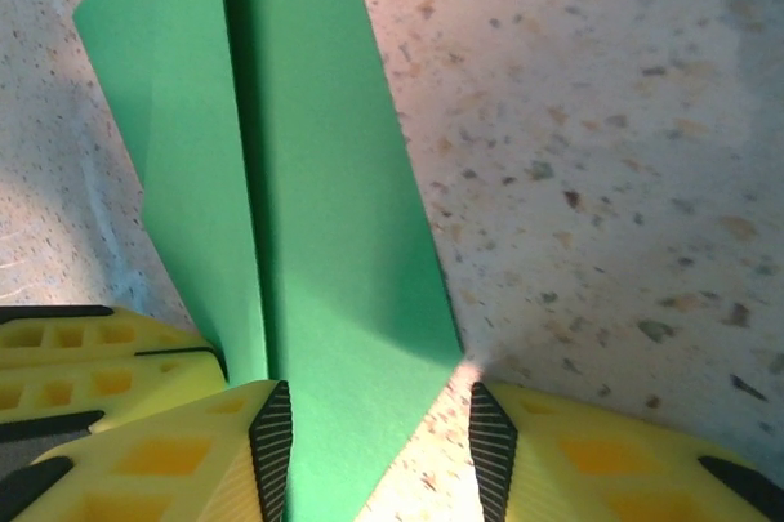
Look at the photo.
To aim straight at the paper at pixel x=308, y=200, how far up or down in the gripper's own frame should the gripper travel (cm)? Roughly is fine. Approximately 3 cm up.
what's the forward distance to the paper at pixel x=308, y=200 from the fingertips along the gripper's pointing direction
Use cm. Roughly is fine. Around 3 cm forward.
To grab the paper at pixel x=308, y=200, do I steer left or right? Left, I think.
